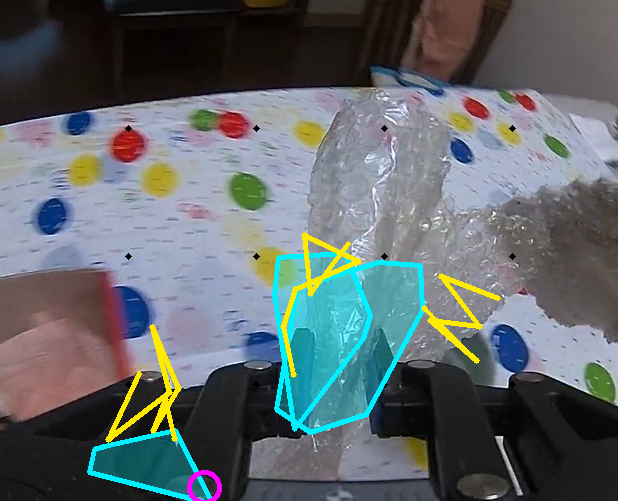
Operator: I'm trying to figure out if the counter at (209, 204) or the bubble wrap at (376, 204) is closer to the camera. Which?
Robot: bubble wrap
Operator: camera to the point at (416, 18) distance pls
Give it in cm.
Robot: 108.6
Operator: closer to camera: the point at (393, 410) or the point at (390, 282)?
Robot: point at (393, 410)
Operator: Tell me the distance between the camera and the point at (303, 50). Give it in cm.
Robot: 198.4
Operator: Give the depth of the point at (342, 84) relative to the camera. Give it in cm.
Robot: 190.5
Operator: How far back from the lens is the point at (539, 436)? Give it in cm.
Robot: 7.0
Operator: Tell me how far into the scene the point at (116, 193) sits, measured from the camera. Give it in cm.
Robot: 46.3
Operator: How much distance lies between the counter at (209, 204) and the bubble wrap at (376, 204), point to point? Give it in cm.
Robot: 36.4
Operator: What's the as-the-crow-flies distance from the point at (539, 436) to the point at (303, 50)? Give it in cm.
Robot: 210.5
